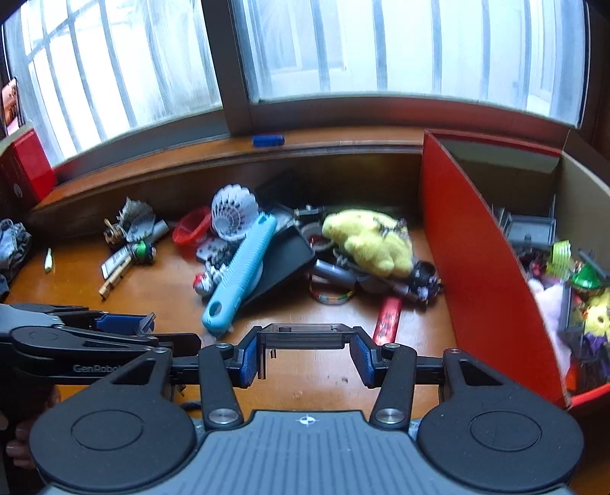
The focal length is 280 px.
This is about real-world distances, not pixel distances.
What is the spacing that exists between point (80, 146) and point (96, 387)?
2.904 feet

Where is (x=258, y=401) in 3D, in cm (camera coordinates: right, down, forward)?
(-4.1, 11.5, 21.7)

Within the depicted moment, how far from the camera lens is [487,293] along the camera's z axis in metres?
0.176

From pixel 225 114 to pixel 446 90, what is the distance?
447 millimetres

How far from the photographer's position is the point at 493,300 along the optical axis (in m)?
0.166

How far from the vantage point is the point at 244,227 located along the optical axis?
0.342 metres

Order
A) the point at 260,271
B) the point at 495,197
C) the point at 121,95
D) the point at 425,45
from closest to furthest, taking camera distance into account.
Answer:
1. the point at 260,271
2. the point at 495,197
3. the point at 425,45
4. the point at 121,95

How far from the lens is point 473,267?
20.3 centimetres

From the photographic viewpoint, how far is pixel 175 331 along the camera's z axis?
28.0 centimetres

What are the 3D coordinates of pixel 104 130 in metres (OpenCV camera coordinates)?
(-0.542, -0.362, 0.548)

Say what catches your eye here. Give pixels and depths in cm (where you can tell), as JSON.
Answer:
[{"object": "black tray", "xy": [284, 259], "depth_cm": 29.9}, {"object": "similar smoky clear tray", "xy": [303, 335]}, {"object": "red cardboard box", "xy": [484, 267], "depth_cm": 18.2}, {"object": "light blue silicone handle", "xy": [240, 272], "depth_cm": 28.6}, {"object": "red bowl", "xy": [191, 227], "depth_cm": 39.4}, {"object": "yellow plush toy", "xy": [368, 238], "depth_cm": 26.1}]

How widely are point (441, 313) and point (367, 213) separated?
130mm

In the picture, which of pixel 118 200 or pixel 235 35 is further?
pixel 118 200

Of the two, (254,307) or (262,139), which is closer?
(254,307)

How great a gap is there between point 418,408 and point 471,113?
17.48 inches

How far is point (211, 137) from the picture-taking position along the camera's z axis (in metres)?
0.451

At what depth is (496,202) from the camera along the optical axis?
0.346 metres

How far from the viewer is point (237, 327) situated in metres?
0.278
